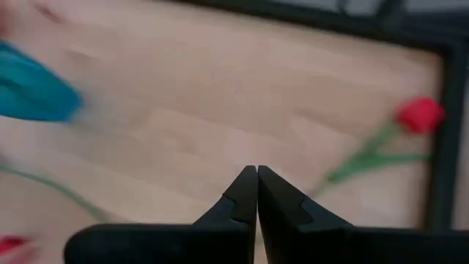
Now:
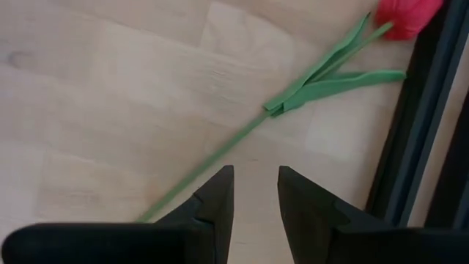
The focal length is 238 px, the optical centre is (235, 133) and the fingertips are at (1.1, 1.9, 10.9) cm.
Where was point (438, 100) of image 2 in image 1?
[455, 173]
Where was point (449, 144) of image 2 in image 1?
out of view
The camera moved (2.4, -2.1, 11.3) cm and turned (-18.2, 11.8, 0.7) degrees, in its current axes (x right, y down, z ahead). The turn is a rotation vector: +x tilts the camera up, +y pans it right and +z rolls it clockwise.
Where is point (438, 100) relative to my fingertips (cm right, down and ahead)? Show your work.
Same point in image 1: (455, 173)
Lens distortion: small
Without the rotation = (455, 173) rotated by (18.2, -11.8, -0.7) degrees = (378, 94)
Disparity in x = 378 - 438 = -60 px
Pixels from centre = 378 - 235 = 143 px
Depth = (focal length × move right - pixels from centre × move ahead) / disparity = (238 × 2.4 - 143 × 11.3) / (-60) = (571.2 - 1615.9) / (-60) = -1044.7 / (-60) = 17.4 cm
Right of the camera ≈ 15.0 cm
Down from the camera ≈ -2.5 cm
Offset = (right, down, depth) - fingertips = (15.0, -2.5, 17.4) - (1.1, 1.9, 10.9) = (13.9, -4.4, 6.5) cm
Is that point where the fingertips would close? no
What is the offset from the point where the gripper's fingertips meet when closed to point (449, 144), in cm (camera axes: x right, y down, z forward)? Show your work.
Same point in image 1: out of view, so can't triangulate
Depth ≈ 19.0 cm
Right of the camera ≈ 17.3 cm
Down from the camera ≈ 0.9 cm
Offset = (right, down, depth) - fingertips = (17.3, 0.9, 19.0) - (1.1, 1.9, 10.9) = (16.2, -1.0, 8.1) cm
Is that point where the fingertips would close? no
